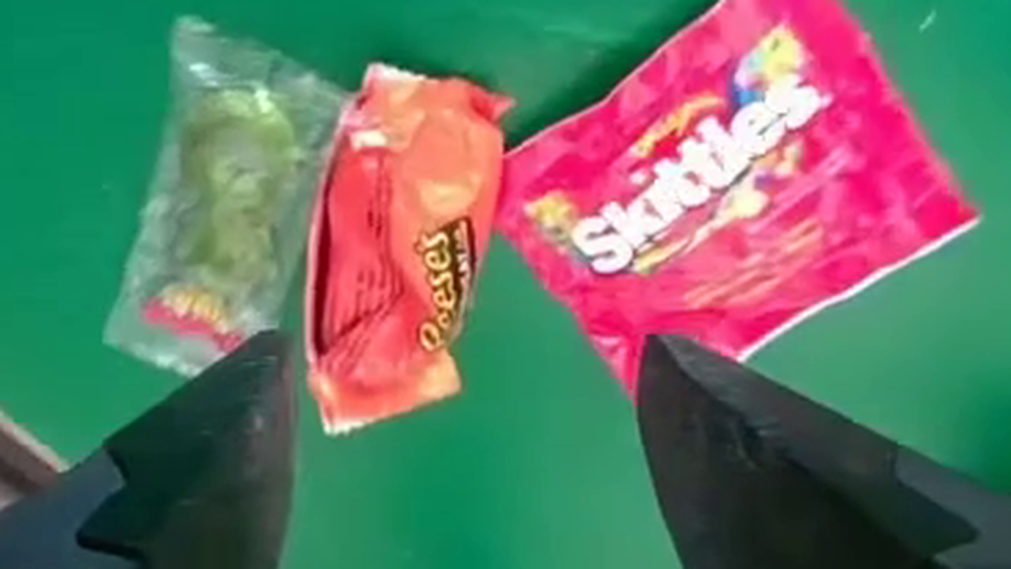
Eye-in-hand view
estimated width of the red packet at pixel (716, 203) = 8.2 centimetres
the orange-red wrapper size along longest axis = 7.8 centimetres
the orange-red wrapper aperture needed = 3.7 centimetres
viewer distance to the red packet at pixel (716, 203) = 19.0 centimetres
